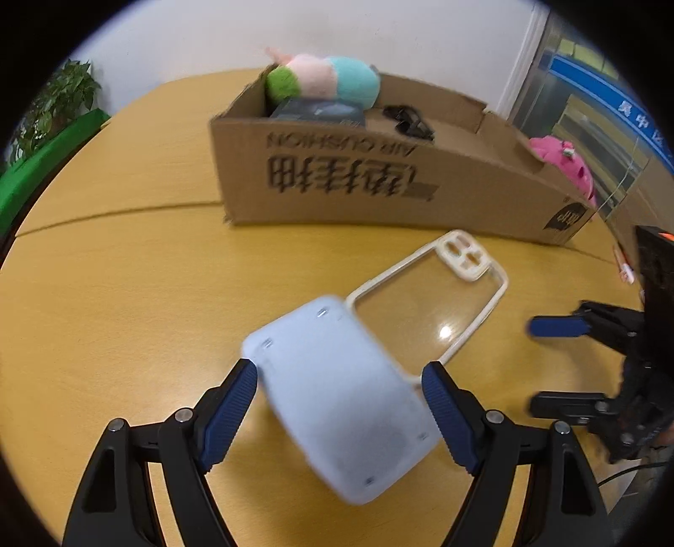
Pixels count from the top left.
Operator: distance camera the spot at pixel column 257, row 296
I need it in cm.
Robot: approximately 16 cm
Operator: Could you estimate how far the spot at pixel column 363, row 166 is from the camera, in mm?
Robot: approximately 160 mm
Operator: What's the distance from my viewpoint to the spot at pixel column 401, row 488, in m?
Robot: approximately 0.11 m
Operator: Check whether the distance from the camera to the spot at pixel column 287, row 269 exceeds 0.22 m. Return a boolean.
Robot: false
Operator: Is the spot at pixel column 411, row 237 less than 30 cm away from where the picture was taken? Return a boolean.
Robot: true
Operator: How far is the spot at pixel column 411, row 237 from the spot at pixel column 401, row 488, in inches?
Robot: approximately 7 in
